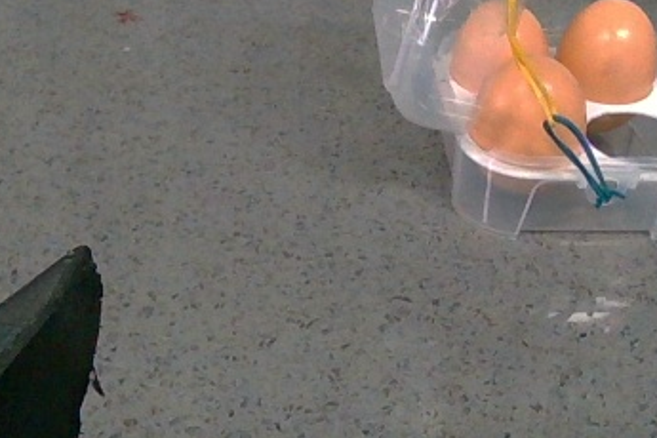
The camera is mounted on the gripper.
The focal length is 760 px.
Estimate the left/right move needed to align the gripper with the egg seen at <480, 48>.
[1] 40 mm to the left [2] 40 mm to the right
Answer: 2
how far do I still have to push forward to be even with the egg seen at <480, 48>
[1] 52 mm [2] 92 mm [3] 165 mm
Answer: 3
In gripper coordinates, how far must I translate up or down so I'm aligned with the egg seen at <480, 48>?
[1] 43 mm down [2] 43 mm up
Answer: 1
